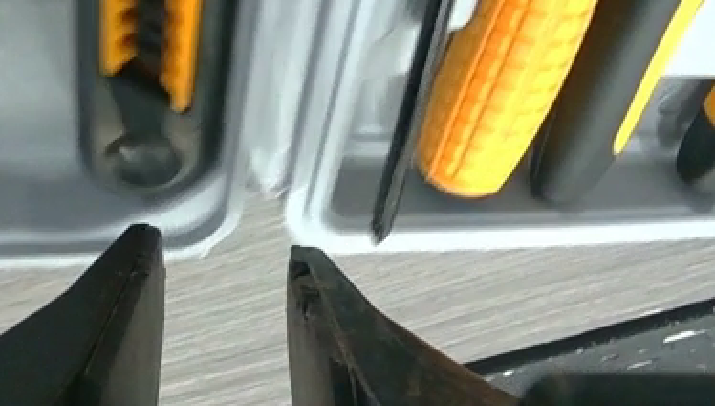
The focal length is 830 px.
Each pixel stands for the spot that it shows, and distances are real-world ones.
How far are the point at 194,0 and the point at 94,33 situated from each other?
0.017m

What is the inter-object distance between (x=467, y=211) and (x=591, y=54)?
42 mm

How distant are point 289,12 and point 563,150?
0.069 metres

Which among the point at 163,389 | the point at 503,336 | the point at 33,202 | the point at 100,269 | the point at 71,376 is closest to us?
the point at 71,376

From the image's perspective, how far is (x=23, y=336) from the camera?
9.2 centimetres

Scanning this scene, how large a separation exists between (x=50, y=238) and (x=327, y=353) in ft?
0.282

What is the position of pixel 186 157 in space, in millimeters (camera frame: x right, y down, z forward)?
(-32, -8, 149)

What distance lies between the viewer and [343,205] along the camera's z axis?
0.170 meters

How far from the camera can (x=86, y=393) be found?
7.7 cm

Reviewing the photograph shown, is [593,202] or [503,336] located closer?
[593,202]

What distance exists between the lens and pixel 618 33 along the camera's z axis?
15.2 centimetres

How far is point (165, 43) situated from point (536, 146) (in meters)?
0.085

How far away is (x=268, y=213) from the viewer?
0.652 feet

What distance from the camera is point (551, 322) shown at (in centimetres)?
26.6

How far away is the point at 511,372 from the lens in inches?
11.06

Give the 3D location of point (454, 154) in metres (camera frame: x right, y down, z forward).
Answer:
(0.018, -0.010, 0.165)

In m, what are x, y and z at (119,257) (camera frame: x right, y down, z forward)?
(-0.037, 0.009, 0.126)

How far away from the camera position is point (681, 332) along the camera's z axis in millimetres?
288

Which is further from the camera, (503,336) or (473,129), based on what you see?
(503,336)

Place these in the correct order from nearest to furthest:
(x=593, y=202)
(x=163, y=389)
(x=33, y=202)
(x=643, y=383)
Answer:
(x=643, y=383)
(x=33, y=202)
(x=593, y=202)
(x=163, y=389)

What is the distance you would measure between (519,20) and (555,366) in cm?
16.7

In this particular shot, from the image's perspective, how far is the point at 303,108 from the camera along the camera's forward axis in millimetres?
146

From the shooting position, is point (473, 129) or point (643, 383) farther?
point (473, 129)
